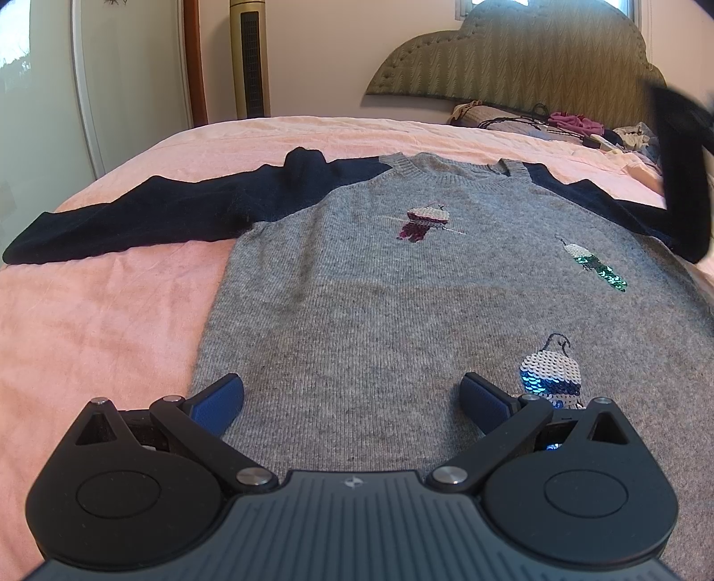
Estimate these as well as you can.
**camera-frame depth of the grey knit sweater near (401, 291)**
Close to 0.189 meters.

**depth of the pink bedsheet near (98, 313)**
Close to 0.174 meters.

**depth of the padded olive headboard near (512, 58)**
Close to 1.045 meters.

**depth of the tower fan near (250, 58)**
Close to 0.933 meters.

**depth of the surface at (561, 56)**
Close to 0.996 meters.

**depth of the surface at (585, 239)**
Close to 0.245 meters.

